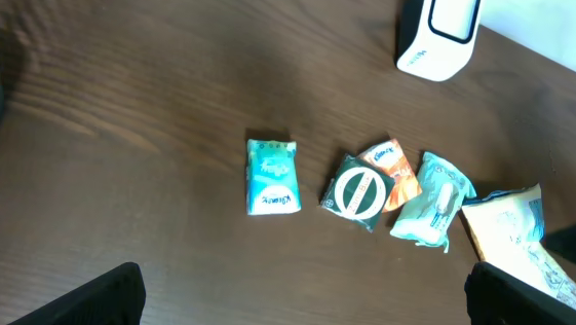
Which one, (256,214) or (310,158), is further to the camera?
(310,158)

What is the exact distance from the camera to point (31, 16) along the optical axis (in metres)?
0.330

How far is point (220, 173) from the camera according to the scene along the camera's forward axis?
0.352m

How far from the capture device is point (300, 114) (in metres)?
0.396

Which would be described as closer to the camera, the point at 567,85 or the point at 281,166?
the point at 281,166

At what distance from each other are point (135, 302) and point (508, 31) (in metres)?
0.663

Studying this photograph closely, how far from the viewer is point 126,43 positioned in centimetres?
35.2

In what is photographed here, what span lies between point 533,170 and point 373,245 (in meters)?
0.317

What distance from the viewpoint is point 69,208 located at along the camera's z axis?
30.4cm

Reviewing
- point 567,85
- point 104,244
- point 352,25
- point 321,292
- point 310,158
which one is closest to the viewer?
point 104,244

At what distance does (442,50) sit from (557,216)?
1.069 ft

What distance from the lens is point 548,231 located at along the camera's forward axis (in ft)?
1.580

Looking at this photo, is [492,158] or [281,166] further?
[492,158]

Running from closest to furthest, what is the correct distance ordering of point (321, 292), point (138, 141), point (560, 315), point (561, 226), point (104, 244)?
point (560, 315) < point (104, 244) < point (138, 141) < point (321, 292) < point (561, 226)

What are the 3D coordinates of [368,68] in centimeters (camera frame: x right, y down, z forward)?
(10.7, -12.6, 44.2)

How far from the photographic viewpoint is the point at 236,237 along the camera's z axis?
34.2cm

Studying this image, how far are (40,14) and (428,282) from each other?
509 mm

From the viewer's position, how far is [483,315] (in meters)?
0.084

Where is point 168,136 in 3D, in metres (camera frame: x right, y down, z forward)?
(-0.121, -0.027, 0.345)

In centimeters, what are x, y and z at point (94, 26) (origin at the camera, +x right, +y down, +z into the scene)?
(-19.6, -13.9, 34.7)

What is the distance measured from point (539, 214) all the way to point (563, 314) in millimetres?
448

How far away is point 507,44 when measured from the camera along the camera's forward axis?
1.795 ft

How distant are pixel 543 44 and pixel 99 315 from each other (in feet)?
2.363
